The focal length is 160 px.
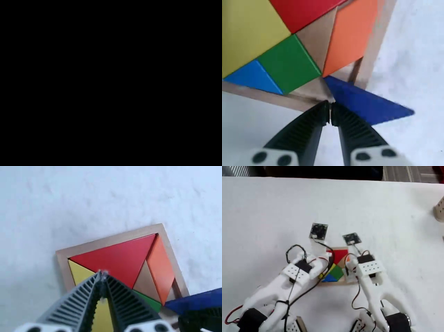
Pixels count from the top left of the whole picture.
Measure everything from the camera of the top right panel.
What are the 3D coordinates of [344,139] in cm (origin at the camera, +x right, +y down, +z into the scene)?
(0.8, 3.4, 9.2)

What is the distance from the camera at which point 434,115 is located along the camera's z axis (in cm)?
14.9

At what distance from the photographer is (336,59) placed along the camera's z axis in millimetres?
131

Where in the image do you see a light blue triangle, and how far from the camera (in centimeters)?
(253,78), 13.7 centimeters

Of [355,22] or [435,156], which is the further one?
[435,156]

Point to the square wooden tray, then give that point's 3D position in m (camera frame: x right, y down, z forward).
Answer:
[374, 41], at (0.035, -0.031, 0.127)

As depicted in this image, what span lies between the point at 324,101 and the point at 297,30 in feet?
0.197

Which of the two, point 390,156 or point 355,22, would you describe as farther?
point 355,22

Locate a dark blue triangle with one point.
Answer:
[368, 104]

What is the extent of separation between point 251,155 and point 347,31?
10.1cm

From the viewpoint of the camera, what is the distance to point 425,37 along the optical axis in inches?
4.91

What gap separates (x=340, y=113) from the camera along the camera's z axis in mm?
113

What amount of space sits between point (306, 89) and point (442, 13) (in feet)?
0.413

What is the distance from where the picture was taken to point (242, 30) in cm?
12.1

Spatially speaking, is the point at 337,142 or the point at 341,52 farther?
the point at 337,142

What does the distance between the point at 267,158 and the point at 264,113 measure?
0.088 meters

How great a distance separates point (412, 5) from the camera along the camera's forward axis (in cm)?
11.7

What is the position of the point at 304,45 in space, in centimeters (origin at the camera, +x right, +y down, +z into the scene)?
(-2.2, -2.9, 13.0)

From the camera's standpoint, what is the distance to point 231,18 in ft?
0.385

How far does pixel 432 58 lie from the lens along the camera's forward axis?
0.130 m
